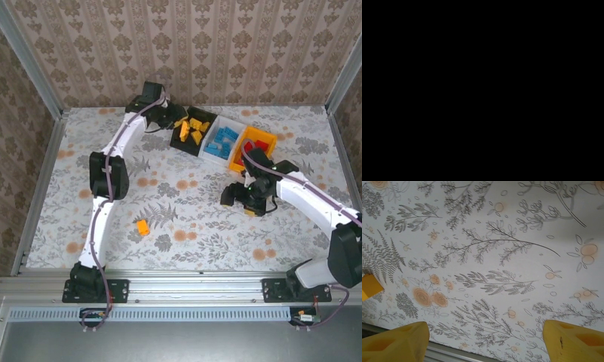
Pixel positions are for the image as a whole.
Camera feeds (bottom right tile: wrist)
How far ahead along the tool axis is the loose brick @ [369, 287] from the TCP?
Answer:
0.177 meters.
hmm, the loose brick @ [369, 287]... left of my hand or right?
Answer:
Left.
